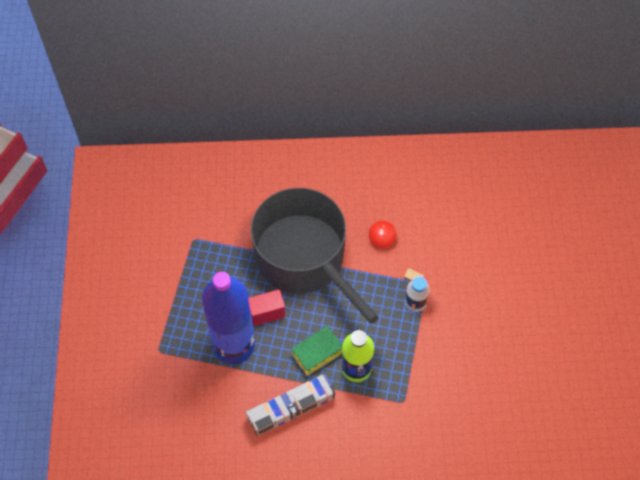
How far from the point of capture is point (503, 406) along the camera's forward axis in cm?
212.7

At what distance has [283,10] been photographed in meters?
2.13

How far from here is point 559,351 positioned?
2.18 m

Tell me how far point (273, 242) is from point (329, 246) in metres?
0.12

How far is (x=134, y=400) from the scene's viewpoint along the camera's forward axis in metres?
2.13

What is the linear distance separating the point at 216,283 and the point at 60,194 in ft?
5.54

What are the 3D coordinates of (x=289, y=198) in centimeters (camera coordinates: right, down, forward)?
(-6.6, -9.0, 226.5)

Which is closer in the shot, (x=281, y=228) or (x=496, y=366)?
(x=496, y=366)

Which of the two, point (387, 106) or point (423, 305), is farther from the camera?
point (387, 106)

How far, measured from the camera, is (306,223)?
2321mm

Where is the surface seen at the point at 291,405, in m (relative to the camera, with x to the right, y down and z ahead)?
(-0.057, 0.330, 2.088)

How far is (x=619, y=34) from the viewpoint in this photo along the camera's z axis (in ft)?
7.36

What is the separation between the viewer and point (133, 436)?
6.885 ft

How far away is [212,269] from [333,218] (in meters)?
0.28

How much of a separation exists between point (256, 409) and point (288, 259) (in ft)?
1.18

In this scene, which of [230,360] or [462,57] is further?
[462,57]

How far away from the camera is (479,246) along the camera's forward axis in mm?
2300
